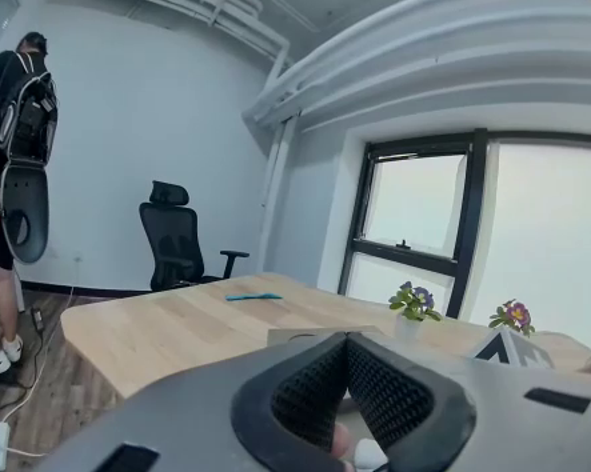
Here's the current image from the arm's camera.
Query: Relative to the camera, is the spot at pixel (363, 244) farther off than the spot at pixel (472, 95)?
Result: Yes.
Query: What's farther from the viewpoint: the spot at pixel (460, 151) or the spot at pixel (356, 234)?
Result: The spot at pixel (356, 234).
Query: Give me the depth of the spot at pixel (527, 236). In feet, please.
Result: 2 feet.
Query: need distance the spot at pixel (472, 95) to the spot at pixel (180, 278)
In feet, please.
Result: 7 feet.
Query: is the spot at pixel (332, 162) closer than 8 feet to the camera
Result: Yes.
Query: Estimate the real-world distance between the spot at pixel (460, 151) and the spot at pixel (356, 234). In feet, please.
Result: 3 feet.
Query: Is the spot at pixel (180, 278) less than 3 feet away from where the picture was taken?
Result: No.
